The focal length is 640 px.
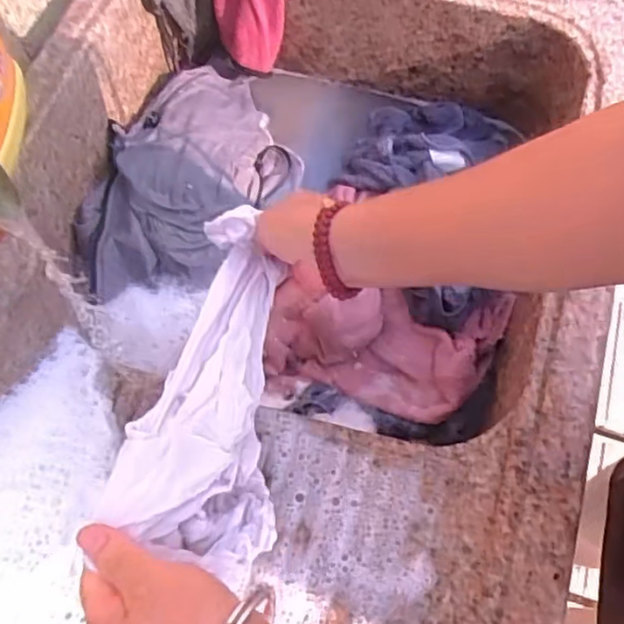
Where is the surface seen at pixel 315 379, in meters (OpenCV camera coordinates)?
(0.004, 0.065, 0.616)

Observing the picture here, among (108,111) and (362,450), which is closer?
(362,450)

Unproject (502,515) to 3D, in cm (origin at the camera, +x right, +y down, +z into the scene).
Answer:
(12.8, 13.6, 42.6)

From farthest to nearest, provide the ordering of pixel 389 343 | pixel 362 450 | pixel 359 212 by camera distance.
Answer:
pixel 389 343, pixel 362 450, pixel 359 212

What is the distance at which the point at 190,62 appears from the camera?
2.406 feet

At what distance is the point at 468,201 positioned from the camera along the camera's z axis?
1.282 ft

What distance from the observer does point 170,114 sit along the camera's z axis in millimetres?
664

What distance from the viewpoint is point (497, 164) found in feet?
1.255

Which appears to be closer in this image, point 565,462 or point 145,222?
point 565,462

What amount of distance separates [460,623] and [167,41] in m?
0.626

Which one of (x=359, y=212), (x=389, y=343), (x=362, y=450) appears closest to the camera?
(x=359, y=212)

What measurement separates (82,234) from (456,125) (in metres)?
0.423

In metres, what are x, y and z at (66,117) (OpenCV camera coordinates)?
(-0.221, -0.175, 0.575)

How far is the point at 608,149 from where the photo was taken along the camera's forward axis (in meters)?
0.333

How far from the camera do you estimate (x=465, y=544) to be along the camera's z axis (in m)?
0.435

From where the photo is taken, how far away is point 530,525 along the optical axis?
421 millimetres

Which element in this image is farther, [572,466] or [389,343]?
[389,343]

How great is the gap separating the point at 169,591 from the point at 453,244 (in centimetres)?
25.4

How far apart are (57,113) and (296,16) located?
0.274 metres

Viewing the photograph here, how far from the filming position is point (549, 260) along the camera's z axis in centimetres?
36.8

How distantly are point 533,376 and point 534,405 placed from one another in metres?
0.023

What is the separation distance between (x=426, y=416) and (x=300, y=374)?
128 millimetres

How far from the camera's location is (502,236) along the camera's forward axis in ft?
1.251
